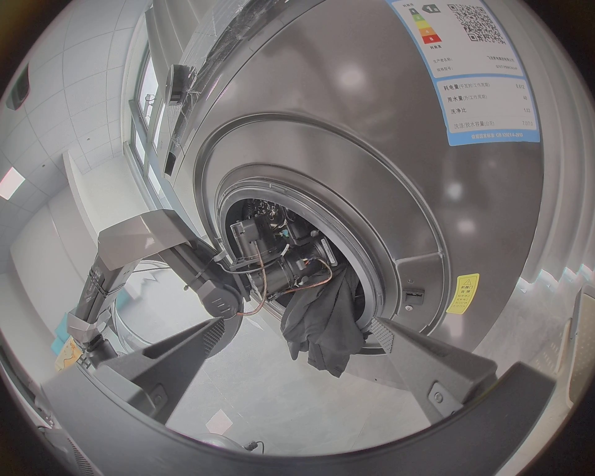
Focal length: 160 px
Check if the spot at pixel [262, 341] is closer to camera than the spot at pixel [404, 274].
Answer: no
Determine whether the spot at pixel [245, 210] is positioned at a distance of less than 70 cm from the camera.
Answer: yes
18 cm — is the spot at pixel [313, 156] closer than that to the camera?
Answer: yes
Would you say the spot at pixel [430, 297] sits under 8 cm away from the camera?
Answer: no
